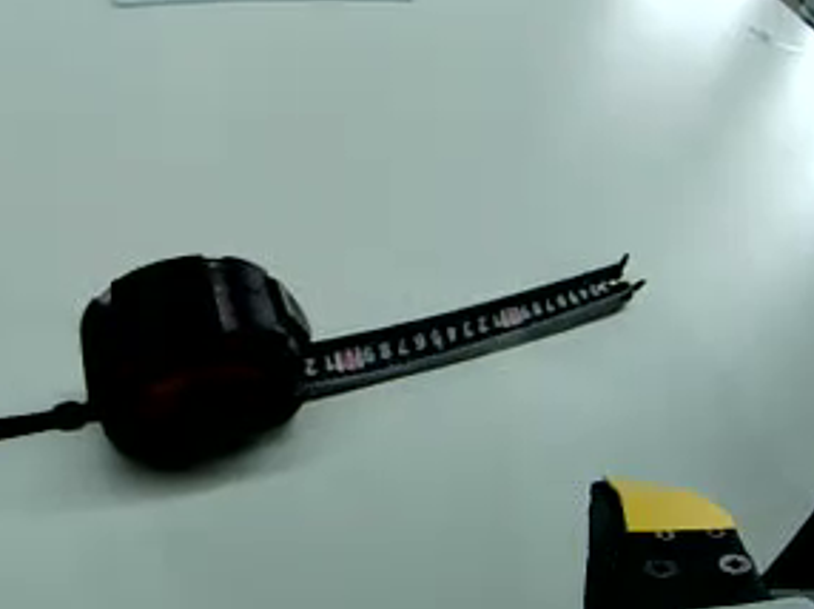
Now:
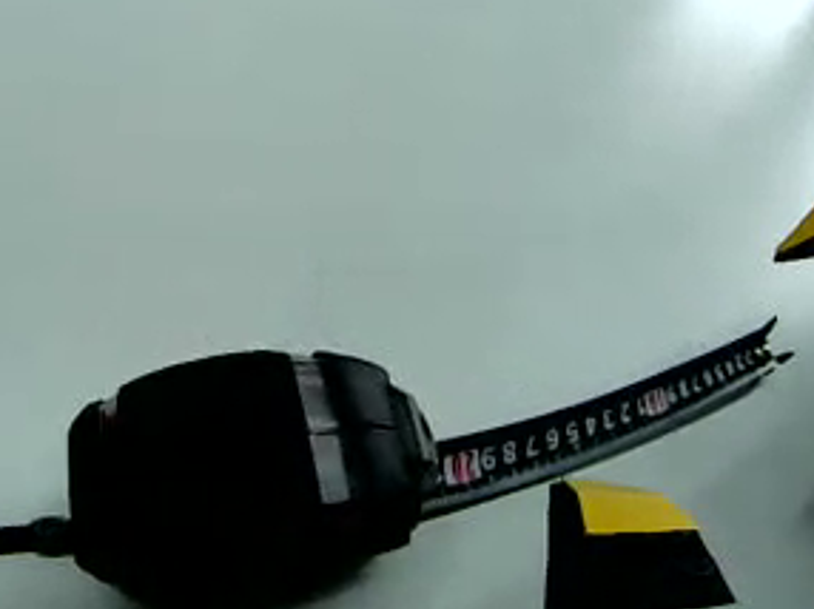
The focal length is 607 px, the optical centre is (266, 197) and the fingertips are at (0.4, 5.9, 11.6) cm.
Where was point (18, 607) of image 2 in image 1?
[46, 471]
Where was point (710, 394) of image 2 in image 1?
[563, 313]
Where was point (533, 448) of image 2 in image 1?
[404, 348]
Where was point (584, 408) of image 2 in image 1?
[444, 319]
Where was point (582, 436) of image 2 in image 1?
[444, 341]
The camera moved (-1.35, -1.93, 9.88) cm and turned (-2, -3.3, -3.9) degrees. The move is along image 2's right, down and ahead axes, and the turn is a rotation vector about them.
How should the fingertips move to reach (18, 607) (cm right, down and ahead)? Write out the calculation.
Match in image 1: (46, 471)
Lens distortion: too large to triangulate
Depth ≈ 13.6 cm
Right of the camera ≈ -7.2 cm
Down from the camera ≈ 11.9 cm
Offset = (right, down, depth) − fingertips = (-7.2, 11.9, 13.6) − (0.4, 5.9, 11.6) = (-7.6, 6.0, 2.0) cm
Would the fingertips close on that exact spot? no
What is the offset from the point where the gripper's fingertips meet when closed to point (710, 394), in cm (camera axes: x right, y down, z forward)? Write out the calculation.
Match in image 1: (563, 313)
Lens distortion: too large to triangulate
Depth ≈ 20.4 cm
Right of the camera ≈ 19.5 cm
Down from the camera ≈ 8.6 cm
Offset = (right, down, depth) − fingertips = (19.5, 8.6, 20.4) − (0.4, 5.9, 11.6) = (19.1, 2.7, 8.8) cm
Would the fingertips close on that exact spot? no
